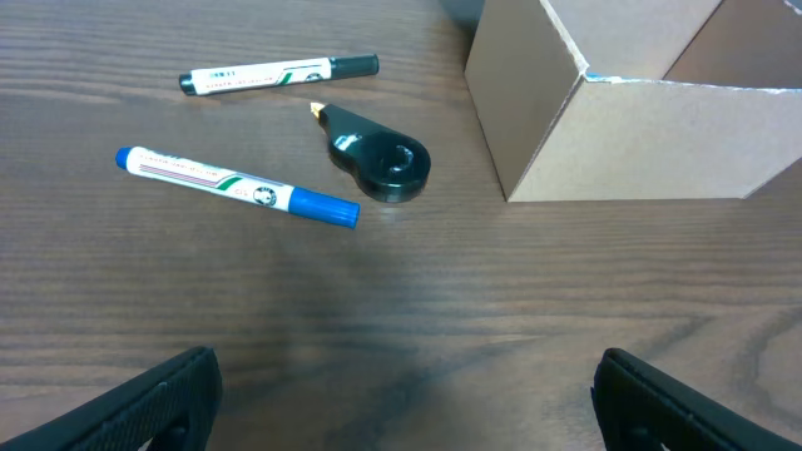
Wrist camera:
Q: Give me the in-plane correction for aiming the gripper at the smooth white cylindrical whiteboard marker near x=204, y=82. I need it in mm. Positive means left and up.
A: +132, +40
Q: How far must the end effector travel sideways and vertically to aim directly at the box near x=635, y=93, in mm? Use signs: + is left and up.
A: -112, +44
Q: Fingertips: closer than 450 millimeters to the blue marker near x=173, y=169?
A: yes
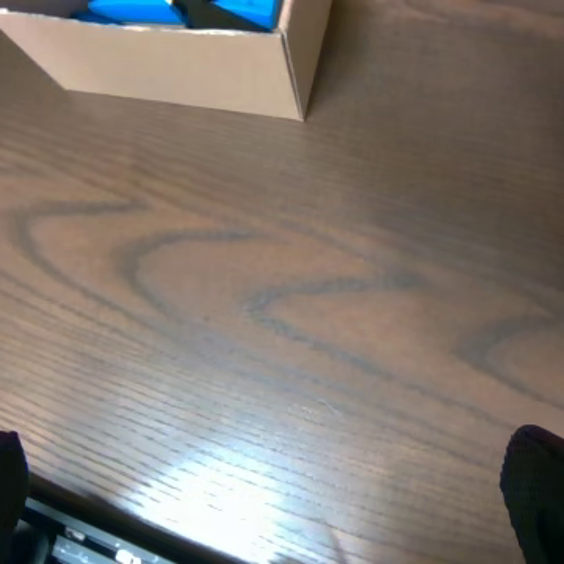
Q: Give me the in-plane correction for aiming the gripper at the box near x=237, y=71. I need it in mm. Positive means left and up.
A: +14, +59
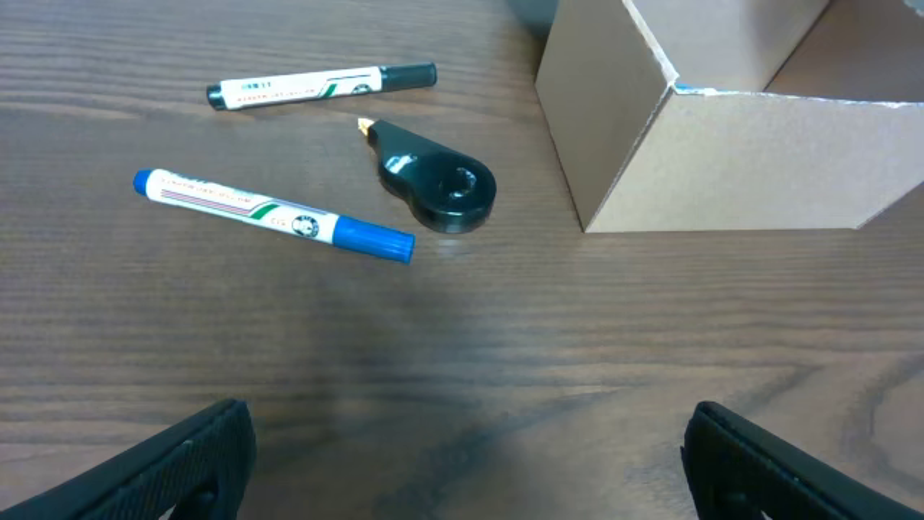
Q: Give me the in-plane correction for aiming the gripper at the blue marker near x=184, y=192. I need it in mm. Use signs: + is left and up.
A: +135, +3
